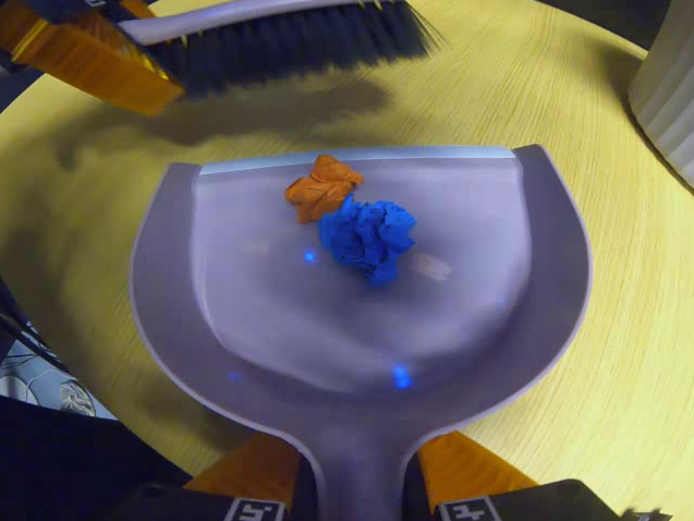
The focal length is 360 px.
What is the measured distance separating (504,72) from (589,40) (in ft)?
0.61

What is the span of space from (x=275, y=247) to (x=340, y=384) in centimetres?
8.3

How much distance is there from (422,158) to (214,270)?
0.13 meters

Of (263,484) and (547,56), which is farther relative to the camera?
(547,56)

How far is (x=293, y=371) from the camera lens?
0.15m

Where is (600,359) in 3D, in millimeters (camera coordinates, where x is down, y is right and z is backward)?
(62, 139, -147)

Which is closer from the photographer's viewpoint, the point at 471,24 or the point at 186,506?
the point at 186,506

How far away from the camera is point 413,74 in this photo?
0.22 m

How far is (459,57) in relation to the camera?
0.749 feet

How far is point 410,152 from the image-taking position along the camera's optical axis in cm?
17.7

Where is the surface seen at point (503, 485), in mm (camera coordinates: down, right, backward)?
(75, 45, -74)

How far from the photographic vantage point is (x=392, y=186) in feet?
0.58

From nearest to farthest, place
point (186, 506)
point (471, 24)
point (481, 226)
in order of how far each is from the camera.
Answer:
point (186, 506), point (481, 226), point (471, 24)

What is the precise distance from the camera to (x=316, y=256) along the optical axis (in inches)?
6.76

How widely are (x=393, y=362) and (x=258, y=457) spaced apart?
7.7 centimetres

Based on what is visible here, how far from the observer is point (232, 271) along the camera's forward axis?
173 millimetres

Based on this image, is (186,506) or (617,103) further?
(617,103)

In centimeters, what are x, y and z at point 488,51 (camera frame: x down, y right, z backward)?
(-20.4, 11.9, -23.0)

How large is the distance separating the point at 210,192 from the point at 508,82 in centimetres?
23.3

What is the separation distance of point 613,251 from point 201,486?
0.24 meters

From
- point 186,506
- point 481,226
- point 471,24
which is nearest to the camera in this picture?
point 186,506

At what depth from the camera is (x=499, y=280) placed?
0.16m

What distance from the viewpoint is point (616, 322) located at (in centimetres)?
15.3
